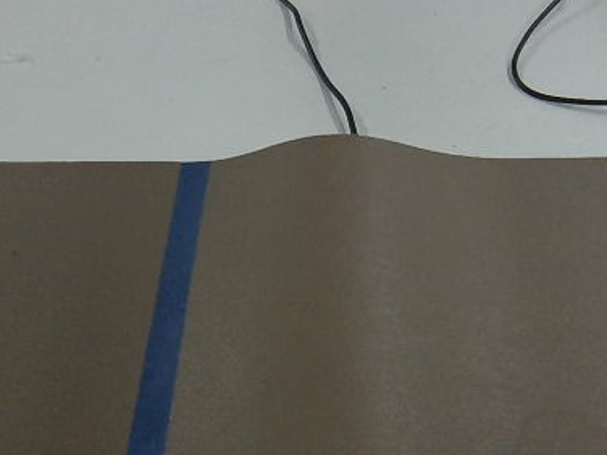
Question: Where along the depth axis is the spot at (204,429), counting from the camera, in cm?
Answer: 19.9 cm

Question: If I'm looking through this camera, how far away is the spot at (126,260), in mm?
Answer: 238 mm

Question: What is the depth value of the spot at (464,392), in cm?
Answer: 20.0 cm

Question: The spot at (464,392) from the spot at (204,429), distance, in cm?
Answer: 7.0 cm

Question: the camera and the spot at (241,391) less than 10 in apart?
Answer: Yes

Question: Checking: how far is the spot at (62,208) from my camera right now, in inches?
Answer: 10.0 in

